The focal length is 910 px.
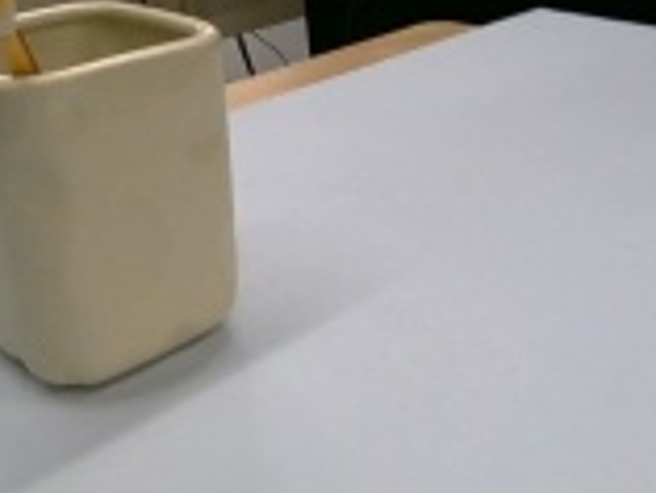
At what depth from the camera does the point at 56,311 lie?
0.272 m

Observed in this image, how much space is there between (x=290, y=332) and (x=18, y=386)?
9.6 centimetres

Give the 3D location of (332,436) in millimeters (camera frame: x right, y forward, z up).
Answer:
(0, 275, -57)

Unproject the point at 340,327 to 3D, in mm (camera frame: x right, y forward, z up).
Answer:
(3, 328, -29)

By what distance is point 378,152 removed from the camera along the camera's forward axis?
1.580 feet

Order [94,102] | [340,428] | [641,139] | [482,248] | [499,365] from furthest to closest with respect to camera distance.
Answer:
[641,139]
[482,248]
[499,365]
[340,428]
[94,102]

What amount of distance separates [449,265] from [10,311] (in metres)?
0.173

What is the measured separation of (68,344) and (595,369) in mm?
169

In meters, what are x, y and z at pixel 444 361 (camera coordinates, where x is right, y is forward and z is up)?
(0.038, 0.310, -0.038)

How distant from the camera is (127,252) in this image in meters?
0.280

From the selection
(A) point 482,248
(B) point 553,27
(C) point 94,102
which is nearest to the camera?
(C) point 94,102

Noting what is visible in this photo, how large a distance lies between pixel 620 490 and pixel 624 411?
3.6cm

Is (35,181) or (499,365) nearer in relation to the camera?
(35,181)

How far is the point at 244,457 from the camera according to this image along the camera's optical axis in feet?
0.876

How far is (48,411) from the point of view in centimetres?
28.6

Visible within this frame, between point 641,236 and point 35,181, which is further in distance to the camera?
point 641,236

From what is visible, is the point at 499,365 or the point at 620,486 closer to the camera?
the point at 620,486

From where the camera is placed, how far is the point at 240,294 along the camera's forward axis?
35.1 cm

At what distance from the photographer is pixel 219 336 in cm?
32.5

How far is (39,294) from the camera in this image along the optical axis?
26.9 centimetres

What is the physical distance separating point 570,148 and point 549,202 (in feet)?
0.227

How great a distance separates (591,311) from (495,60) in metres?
0.325

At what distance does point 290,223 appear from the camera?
0.405 m
